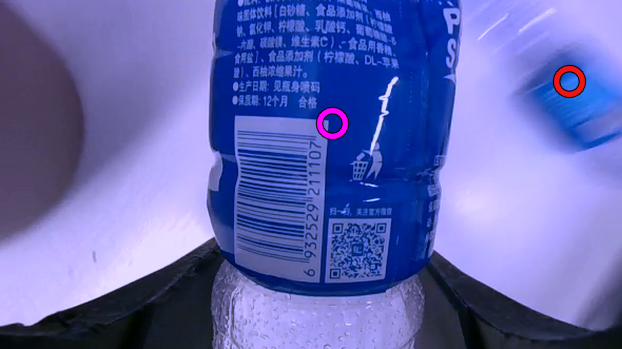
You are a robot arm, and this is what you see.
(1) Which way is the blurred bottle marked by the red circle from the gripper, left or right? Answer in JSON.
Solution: {"result": "right"}
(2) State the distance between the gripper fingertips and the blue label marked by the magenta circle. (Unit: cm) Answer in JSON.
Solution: {"result_cm": 6.8}
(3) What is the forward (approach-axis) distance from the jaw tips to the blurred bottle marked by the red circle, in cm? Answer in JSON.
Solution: {"result_cm": 15.8}
